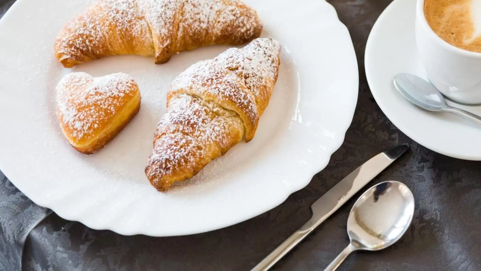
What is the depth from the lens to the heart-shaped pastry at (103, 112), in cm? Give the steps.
Opposite edges: (55, 103), (140, 103)
Real span parallel to the image plane ≈ 5.2 cm
Span in pixels = 140 − 55 = 85 px
Focal length ≈ 1070 px
Distance from the camera = focal length × real span ÷ span in pixels = 1070 × 5.2 ÷ 85 = 65.5 cm
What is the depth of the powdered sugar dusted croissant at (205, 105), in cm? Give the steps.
Opposite edges: (276, 41), (156, 189)
Real span parallel to the image plane ≈ 11.5 cm
Span in pixels = √((276 − 156)² + (189 − 41)²) = 191 px
Distance from the camera = focal length × real span ÷ span in pixels = 1070 × 11.5 ÷ 191 = 64.4 cm
